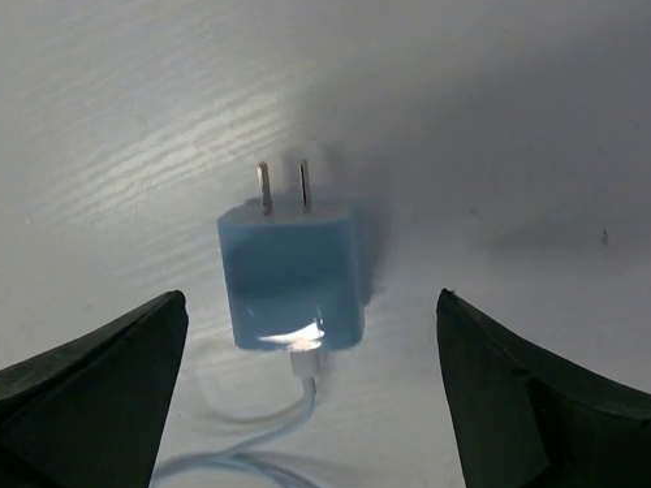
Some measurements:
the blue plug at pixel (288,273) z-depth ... 14.7 cm
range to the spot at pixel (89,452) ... 9.1 cm
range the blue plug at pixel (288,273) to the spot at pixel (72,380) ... 7.1 cm
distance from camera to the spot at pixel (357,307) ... 15.4 cm
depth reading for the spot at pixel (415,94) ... 15.0 cm
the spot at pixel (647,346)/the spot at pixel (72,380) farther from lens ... the spot at pixel (647,346)
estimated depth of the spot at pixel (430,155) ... 15.6 cm
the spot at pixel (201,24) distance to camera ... 15.2 cm
